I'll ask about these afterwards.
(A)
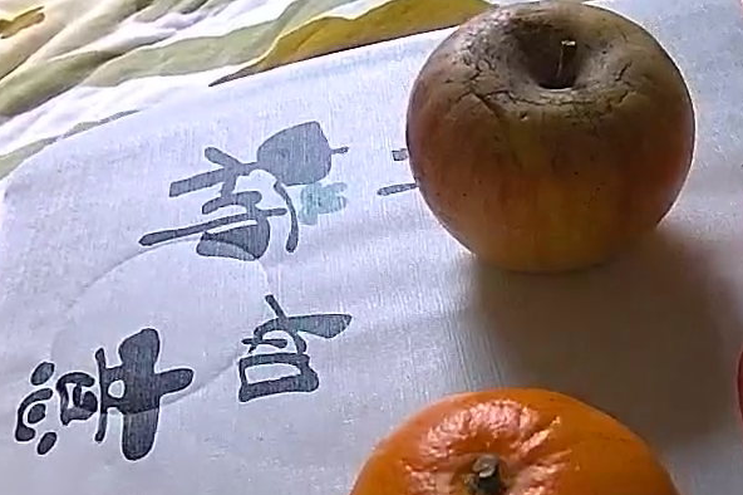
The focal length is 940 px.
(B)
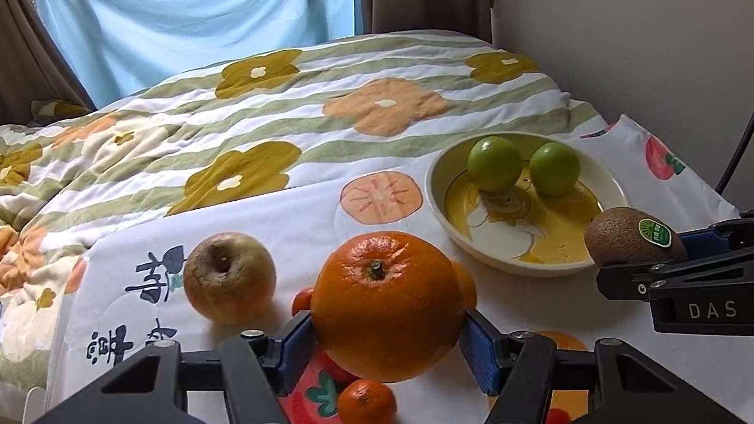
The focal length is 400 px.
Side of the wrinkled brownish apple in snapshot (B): left.
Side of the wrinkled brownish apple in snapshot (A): right.
